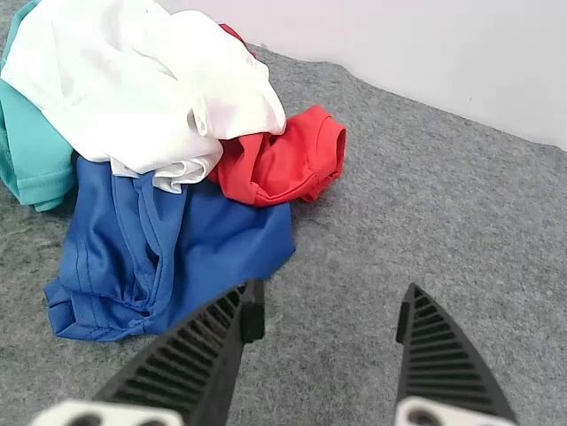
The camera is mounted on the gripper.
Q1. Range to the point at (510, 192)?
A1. 48.6 centimeters

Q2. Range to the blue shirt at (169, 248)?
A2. 25.9 centimeters

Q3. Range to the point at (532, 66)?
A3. 53.9 centimeters

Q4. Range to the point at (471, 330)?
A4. 34.7 centimeters

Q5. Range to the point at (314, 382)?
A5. 27.8 centimeters

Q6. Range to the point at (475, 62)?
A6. 54.6 centimeters

